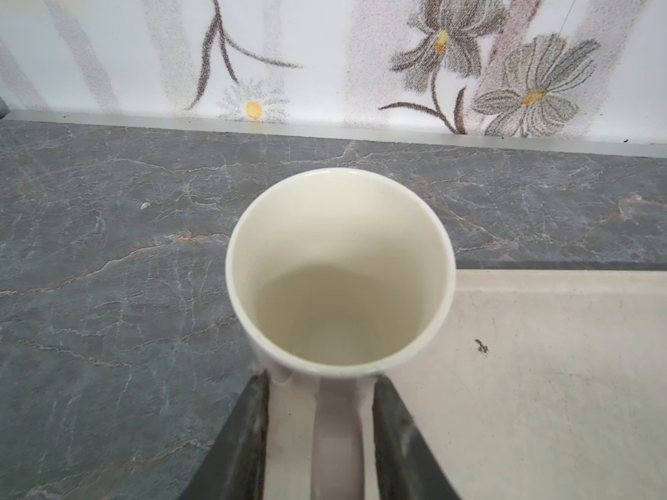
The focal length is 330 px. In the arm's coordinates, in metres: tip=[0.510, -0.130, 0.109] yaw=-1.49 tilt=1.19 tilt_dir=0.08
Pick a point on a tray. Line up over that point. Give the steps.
Tray: pixel (602, 371)
Going straight down, the gripper lands at: (315, 439)
Offset right in the image ≈ 0.157 m
Offset up in the image ≈ 0.028 m
Image right, in the arm's axes = (cos(yaw), sin(yaw)) = (cos(-1.49), sin(-1.49)) = (0.081, -0.997)
Image up, in the arm's axes = (-sin(yaw), cos(yaw)) = (0.997, 0.081)
Move = offset right · image right + offset up · image up = 0.157 · (0.081, -0.997) + 0.028 · (0.997, 0.081) = (0.041, -0.154) m
New position = tip + move = (0.510, -0.130) + (0.041, -0.154) = (0.551, -0.284) m
Distance to move = √(0.041² + (-0.154)²) = 0.159 m
Lined up before the move (within 0.02 m)? 0.159 ≥ 0.02, so no
